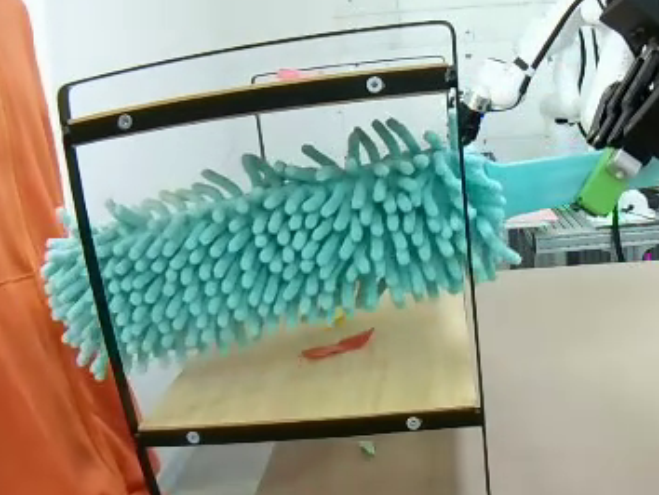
Q1. So how far is the surface at (90, 345) from the surface at (654, 283)? Answer in cm.
A1. roughly 85.9cm

Q2. Which is closer to where the photo was taken from, the surface at (654, 283) or the surface at (15, 246)?
A2. the surface at (15, 246)

Q3. As seen in the photo, which lies farther from the camera: the surface at (328, 121) or the surface at (311, 17)?
A3. the surface at (311, 17)

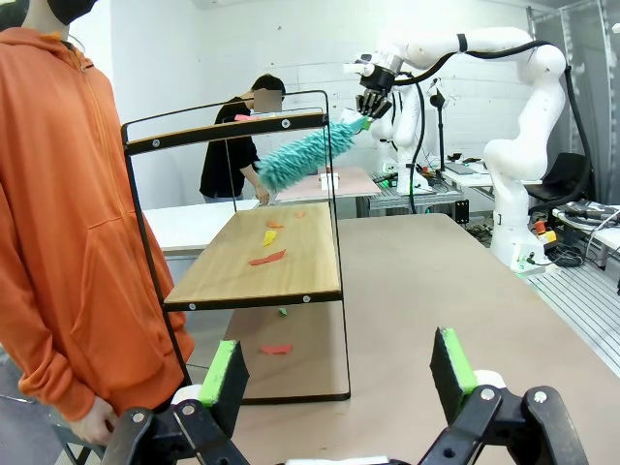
Q4. So how far is the surface at (116, 72) from the surface at (195, 102)? Answer in cm.
A4. roughly 147.7cm

Q5. Which is closer to where the photo was taken from, the surface at (444, 49) or the surface at (596, 96)?
A5. the surface at (444, 49)

Q6. As seen in the photo, which lies farther from the camera: the surface at (134, 388) or the surface at (116, 72)?
A6. the surface at (116, 72)

